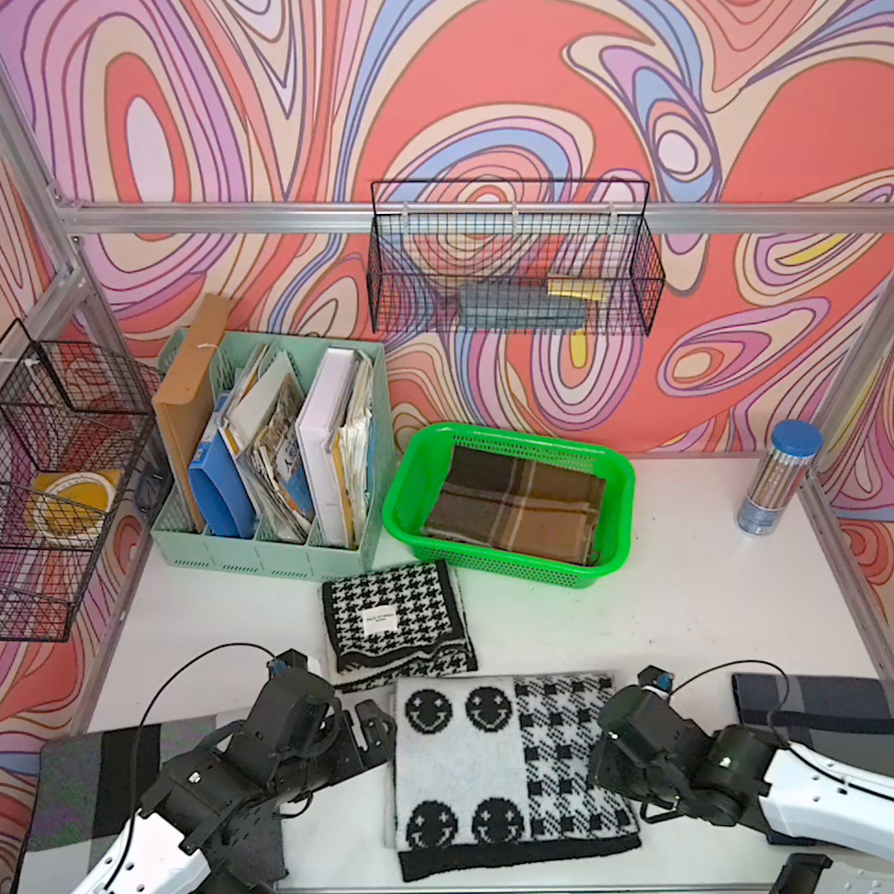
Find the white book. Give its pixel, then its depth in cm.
(335, 419), 90.6 cm
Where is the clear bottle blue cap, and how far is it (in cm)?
(796, 442), 98.1 cm
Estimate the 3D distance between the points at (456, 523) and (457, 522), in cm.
0.3
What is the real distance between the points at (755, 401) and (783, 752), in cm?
76.8
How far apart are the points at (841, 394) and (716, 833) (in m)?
0.748
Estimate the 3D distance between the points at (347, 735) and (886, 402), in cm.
95.5
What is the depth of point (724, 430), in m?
1.236
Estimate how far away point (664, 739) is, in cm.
63.3
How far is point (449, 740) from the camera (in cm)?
85.3
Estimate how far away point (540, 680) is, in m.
0.910
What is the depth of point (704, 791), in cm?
59.9
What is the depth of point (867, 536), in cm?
110.4
